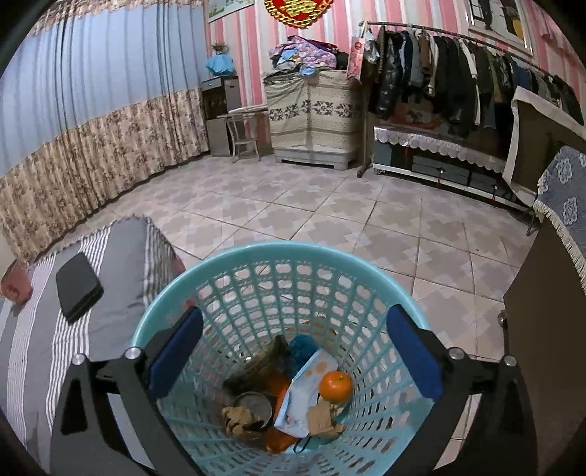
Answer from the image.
Measure the straight-line distance from the surface at 401,242 to the surface at 184,120. Answer in feet. Format: JSON
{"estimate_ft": 8.8}
Measure the straight-line distance from the surface at 187,219 to the surface at 465,116. Answer in feet. Format: JSON
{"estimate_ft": 6.5}
Measure the straight-line distance from the surface at 403,298 to the surface at 204,224. Answer in feet. Format: JSON
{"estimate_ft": 4.2}
Less than 0.2 ft between the lens and the surface at 403,298? Format: JSON
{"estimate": false}
What's the distance from my viewpoint to the surface at 204,224 in feet? Format: JSON
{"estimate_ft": 4.2}
What's the camera depth reading for the surface at 184,120 in feet? Format: JSON
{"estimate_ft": 7.3}
i need the depth for the surface at 465,116
Answer in feet. Format: JSON
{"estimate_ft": 3.3}
Does the surface at 187,219 appear closer to the camera than the surface at 401,242 in this picture? Format: JSON
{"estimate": false}
